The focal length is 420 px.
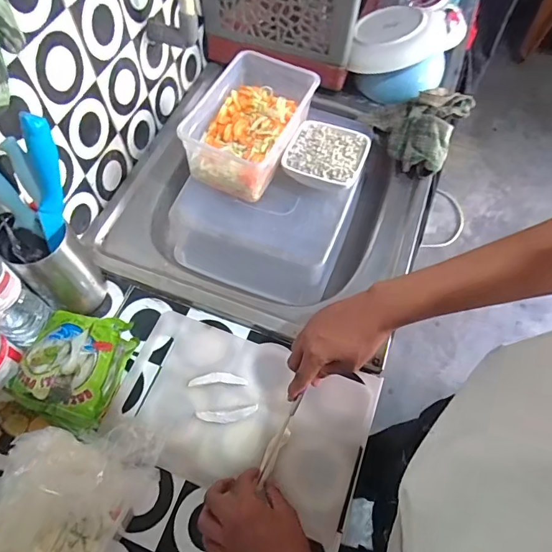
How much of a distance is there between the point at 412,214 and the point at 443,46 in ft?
1.389

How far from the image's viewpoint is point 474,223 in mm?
1720

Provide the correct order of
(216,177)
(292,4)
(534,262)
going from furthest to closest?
(292,4), (216,177), (534,262)

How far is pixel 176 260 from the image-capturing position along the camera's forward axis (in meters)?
0.770

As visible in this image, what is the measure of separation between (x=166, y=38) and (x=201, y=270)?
0.389m

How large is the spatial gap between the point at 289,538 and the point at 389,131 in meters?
0.683

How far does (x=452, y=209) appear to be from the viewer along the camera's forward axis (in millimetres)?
1786

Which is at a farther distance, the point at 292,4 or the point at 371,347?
the point at 292,4

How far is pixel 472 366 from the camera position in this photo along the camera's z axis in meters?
1.407

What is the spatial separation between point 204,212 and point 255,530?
17.35 inches

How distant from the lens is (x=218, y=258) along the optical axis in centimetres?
69.8

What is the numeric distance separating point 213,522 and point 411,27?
33.87 inches

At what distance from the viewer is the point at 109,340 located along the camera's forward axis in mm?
537

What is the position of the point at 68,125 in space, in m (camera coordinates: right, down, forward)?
(-0.289, -0.210, 0.575)

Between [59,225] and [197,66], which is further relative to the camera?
[197,66]

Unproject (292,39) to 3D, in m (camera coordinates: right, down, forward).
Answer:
(0.030, -0.442, 0.790)

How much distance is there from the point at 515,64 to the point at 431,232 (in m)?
1.364

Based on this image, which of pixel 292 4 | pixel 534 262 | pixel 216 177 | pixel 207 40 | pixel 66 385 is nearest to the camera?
pixel 534 262

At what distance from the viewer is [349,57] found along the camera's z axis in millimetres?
794

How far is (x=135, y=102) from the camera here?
69.6 cm

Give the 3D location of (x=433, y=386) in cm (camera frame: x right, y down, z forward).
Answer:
(52.6, 37.2, 143.2)

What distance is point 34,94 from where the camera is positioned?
50.1 cm

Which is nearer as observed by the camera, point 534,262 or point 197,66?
point 534,262
